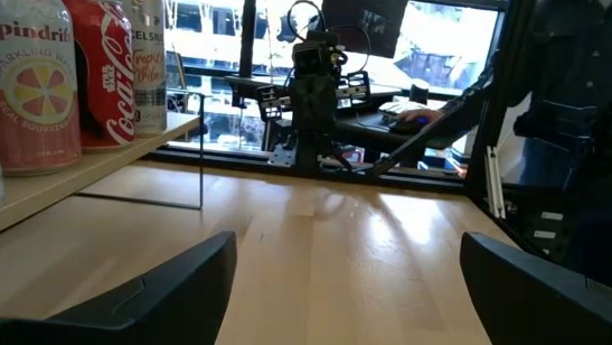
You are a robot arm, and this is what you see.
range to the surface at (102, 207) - 53.4 cm
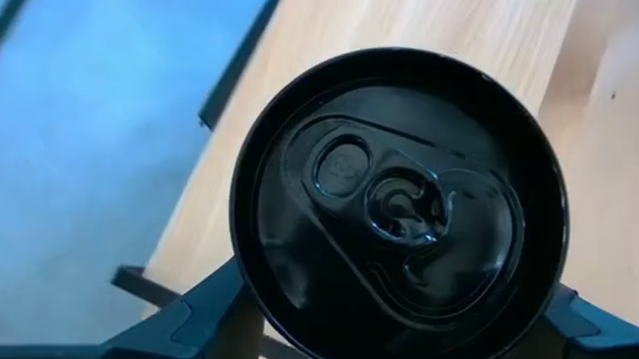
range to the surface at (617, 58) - 44.7 cm
